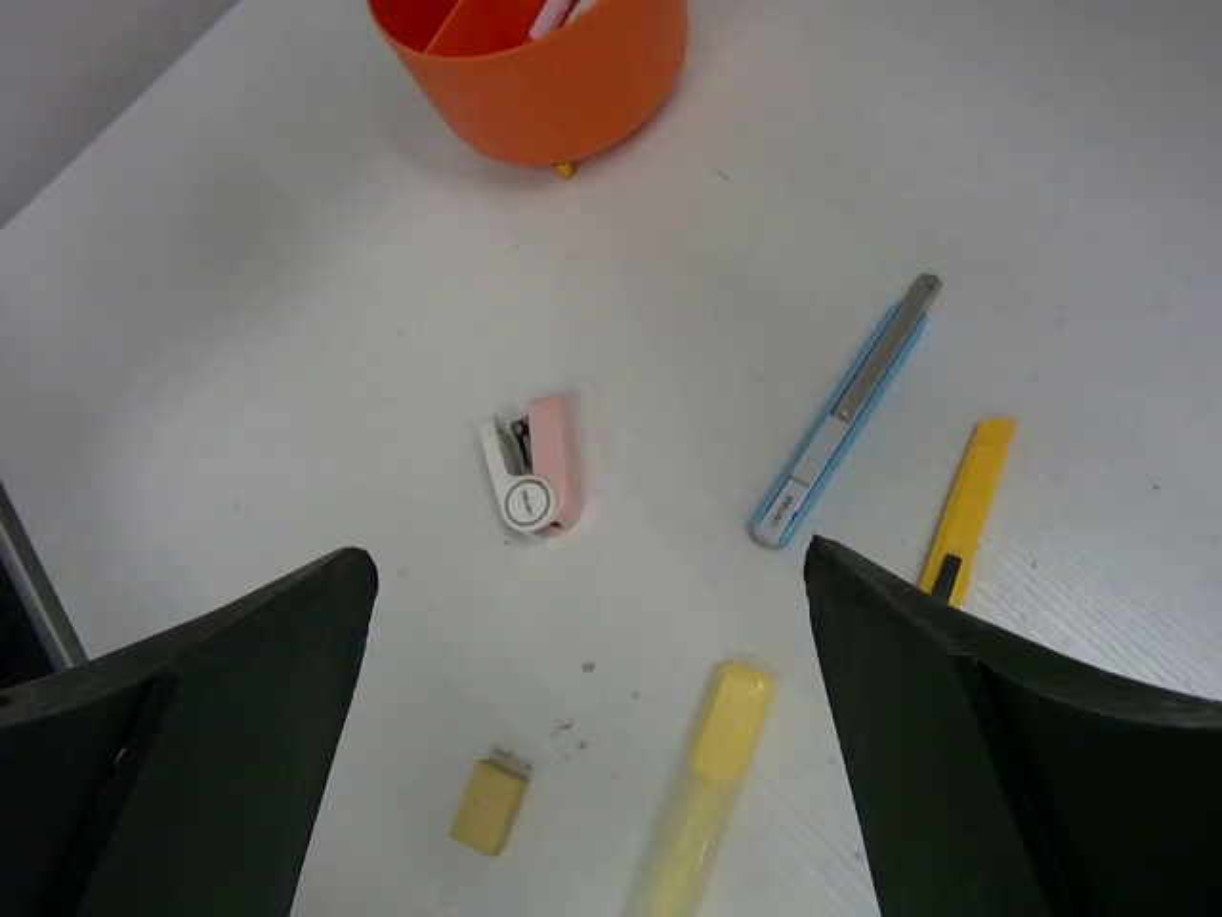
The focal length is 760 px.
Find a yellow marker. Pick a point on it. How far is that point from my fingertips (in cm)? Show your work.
Where the fingertips would meet: pixel (588, 561), depth: about 14.9 cm
Yellow marker: pixel (676, 870), depth: about 29.4 cm
Ahead = object depth - fingertip depth = 29.4 - 14.9 = 14.5 cm
Right of the fingertips: about 3.0 cm
Down from the fingertips: about 14.0 cm
Total distance = sqrt(ahead^2 + right^2 + down^2) = sqrt(14.5^2 + 3.0^2 + 14.0^2) = 20.4 cm
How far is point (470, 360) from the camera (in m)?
0.394
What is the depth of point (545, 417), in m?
0.347
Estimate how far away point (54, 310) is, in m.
0.497
